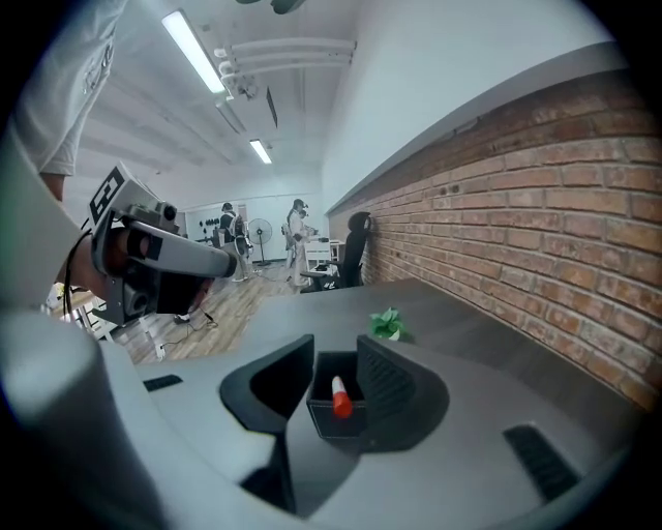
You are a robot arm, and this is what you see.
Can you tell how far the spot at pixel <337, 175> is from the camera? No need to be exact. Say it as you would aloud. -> Two hundred four centimetres.
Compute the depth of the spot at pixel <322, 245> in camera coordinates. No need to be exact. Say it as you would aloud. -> One hundred ninety-nine centimetres.
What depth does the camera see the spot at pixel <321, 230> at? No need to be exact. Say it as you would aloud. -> Four hundred forty-seven centimetres.
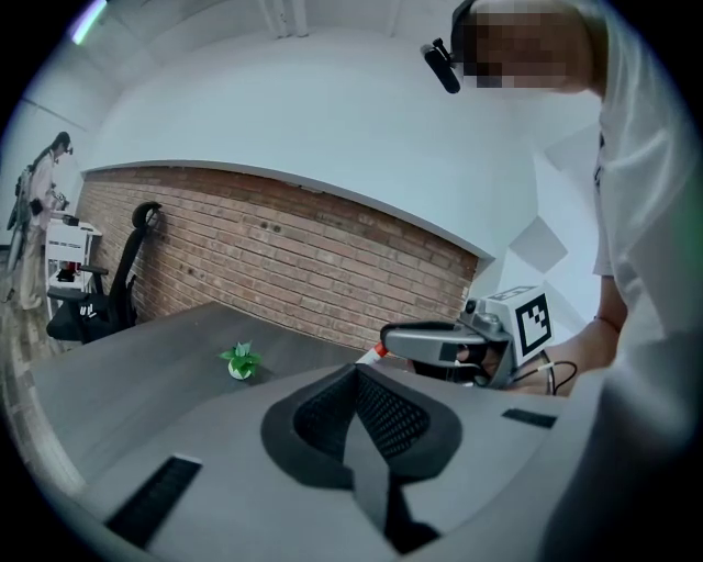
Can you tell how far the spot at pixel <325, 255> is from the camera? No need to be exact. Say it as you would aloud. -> Seventy-six centimetres.
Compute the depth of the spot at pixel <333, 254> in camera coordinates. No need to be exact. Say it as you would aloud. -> Seventy-six centimetres.
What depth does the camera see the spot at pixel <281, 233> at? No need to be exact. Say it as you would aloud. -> Seventy-four centimetres.
